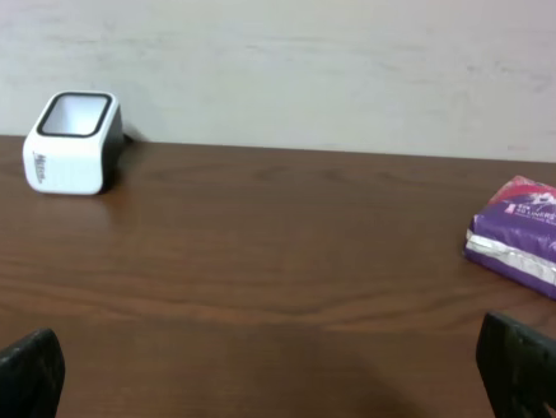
Depth reading at point column 398, row 260?
Answer: Point column 398, row 260 sits about 16 in away.
What is the distance between the camera and point column 0, row 227?
Answer: Somewhere near 16 in.
what depth is point column 316, row 209 at
Answer: It's about 19 in away.
What's the depth to point column 141, row 106?
Answer: Approximately 22 in.
What distance is point column 241, row 289 from the camera at?
Answer: About 14 in from the camera.
Is point column 540, row 272 less than 9 in out from the lens?
Answer: no
Depth to point column 107, row 323, please.
Answer: 12 in or so.
Can you estimate how far point column 316, row 209 is from point column 141, row 106?
Answer: It's about 11 in.
